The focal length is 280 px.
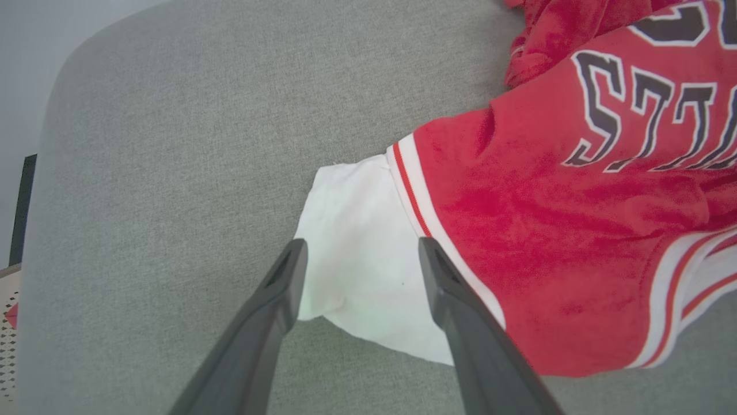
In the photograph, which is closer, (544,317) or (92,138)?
(544,317)

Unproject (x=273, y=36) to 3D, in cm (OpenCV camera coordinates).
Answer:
(-7.9, -13.8, 23.8)

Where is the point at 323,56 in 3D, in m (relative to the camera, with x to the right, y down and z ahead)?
(-0.034, -0.112, 0.223)

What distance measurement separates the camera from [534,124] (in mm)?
141

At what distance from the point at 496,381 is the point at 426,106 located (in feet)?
0.58

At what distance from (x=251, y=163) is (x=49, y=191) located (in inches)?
7.29

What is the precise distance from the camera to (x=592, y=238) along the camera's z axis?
0.16m

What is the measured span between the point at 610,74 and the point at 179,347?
11.33 inches

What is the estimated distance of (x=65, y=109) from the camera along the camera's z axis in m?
0.24

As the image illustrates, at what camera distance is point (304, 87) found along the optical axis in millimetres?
216

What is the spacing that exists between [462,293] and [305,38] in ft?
0.77

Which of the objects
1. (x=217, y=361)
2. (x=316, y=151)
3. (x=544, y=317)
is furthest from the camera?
(x=316, y=151)

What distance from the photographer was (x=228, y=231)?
0.19 metres

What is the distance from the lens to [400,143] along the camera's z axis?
166 mm

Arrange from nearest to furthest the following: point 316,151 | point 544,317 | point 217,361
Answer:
point 217,361 → point 544,317 → point 316,151

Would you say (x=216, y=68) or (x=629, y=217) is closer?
(x=629, y=217)

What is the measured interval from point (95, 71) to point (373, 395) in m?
0.36

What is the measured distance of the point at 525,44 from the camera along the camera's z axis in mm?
175

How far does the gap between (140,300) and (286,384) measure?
0.11 metres

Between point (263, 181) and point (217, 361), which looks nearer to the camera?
point (217, 361)

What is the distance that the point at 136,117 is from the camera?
22.7 centimetres

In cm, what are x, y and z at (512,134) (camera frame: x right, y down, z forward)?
(7.3, -3.2, 14.1)

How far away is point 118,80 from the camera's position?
0.24 m
